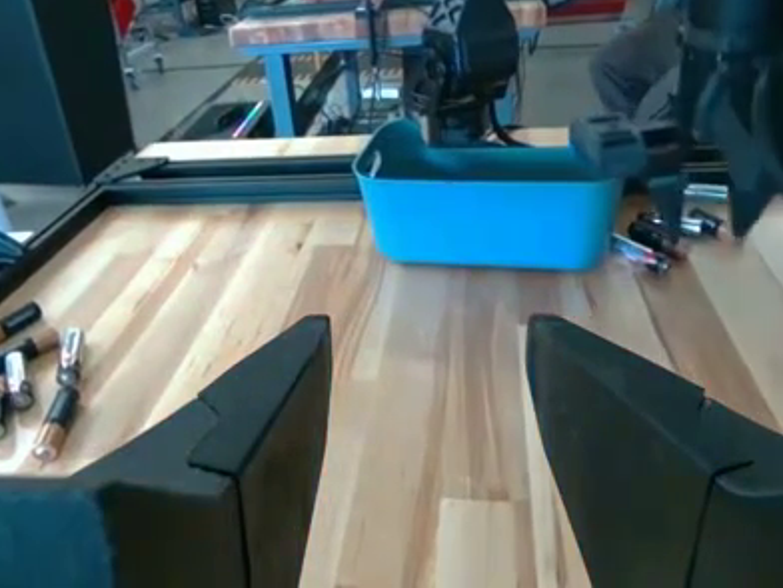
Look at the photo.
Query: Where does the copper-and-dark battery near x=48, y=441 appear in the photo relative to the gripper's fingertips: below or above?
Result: Below
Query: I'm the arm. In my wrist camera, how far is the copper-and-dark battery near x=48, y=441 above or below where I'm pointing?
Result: Down by 7.1 inches
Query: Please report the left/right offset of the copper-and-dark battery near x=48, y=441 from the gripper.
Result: Left by 7.9 inches
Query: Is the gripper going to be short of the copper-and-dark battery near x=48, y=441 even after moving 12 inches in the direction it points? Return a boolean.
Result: False
